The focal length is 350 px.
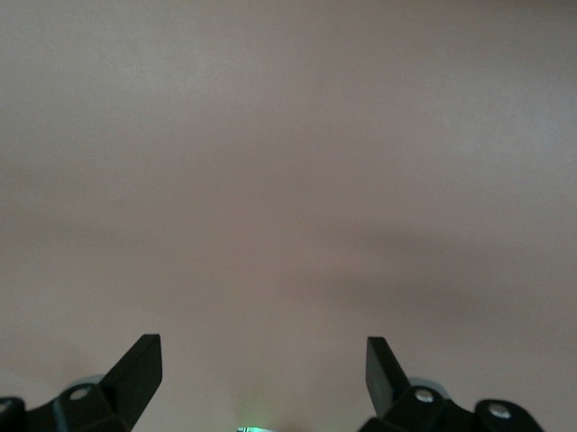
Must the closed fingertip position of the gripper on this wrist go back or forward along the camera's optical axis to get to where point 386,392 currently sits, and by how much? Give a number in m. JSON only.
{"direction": "back", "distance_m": 0.045}

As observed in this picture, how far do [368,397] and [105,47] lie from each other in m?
0.72

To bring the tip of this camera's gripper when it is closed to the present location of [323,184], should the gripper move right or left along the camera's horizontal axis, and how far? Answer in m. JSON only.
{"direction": "right", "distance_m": 0.061}

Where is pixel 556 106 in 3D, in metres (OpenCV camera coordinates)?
(0.396, -0.165, 0.515)

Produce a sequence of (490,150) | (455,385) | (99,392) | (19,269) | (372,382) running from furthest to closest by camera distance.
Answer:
(455,385) > (19,269) > (490,150) > (372,382) > (99,392)

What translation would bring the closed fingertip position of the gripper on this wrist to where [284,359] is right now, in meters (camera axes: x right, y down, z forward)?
(0.000, 0.193, 0.453)

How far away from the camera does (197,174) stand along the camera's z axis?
0.54 m

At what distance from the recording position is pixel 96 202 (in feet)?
1.82

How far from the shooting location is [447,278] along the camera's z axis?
578 mm

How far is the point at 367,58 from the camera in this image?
50.2cm

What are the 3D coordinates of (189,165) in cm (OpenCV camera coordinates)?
(-15.6, -8.1, 53.9)

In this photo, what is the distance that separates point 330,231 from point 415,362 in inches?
11.29

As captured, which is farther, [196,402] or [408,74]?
[196,402]

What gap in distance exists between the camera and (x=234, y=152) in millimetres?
534

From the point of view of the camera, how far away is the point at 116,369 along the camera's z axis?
121 millimetres

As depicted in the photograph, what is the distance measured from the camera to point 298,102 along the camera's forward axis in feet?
1.69

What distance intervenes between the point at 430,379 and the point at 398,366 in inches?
23.44

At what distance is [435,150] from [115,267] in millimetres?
549

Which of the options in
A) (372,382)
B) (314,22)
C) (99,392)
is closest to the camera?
(99,392)

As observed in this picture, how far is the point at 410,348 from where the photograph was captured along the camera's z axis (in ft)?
2.00

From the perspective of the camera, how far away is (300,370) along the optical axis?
2.039 feet

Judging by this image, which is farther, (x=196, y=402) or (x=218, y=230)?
(x=196, y=402)

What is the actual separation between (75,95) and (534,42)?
0.68 meters

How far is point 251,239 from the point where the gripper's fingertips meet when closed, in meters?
0.41

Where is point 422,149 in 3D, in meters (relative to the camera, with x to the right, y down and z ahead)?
(0.201, -0.103, 0.531)

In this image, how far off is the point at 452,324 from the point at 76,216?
65.3 centimetres

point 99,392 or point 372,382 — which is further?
point 372,382
